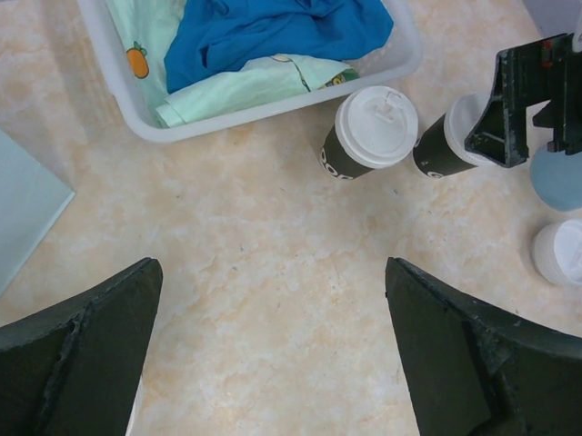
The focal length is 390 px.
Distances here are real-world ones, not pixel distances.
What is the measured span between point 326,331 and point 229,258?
14.8cm

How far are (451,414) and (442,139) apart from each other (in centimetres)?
42.3

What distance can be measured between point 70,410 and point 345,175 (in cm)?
43.7

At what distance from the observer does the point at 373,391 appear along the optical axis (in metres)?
0.480

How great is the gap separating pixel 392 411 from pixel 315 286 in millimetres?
177

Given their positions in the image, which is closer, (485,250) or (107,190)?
(107,190)

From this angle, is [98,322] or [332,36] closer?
[98,322]

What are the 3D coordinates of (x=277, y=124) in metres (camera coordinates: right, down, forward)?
(-0.018, -0.123, 0.518)

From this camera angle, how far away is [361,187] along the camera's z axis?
53.0cm

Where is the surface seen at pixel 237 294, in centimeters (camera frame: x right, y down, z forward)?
(-6.3, 9.1, 46.2)

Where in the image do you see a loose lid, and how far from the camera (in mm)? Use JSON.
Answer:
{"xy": [573, 252], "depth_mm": 551}

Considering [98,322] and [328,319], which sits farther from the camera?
[328,319]

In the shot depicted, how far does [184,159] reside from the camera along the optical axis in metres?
0.477

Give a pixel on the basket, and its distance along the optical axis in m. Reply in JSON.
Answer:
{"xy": [272, 109], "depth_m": 0.405}

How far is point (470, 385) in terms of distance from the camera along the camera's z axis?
0.088 metres

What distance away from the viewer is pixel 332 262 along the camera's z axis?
1.639 ft

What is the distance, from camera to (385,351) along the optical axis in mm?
494

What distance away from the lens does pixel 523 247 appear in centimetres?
57.6

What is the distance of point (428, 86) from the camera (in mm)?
591
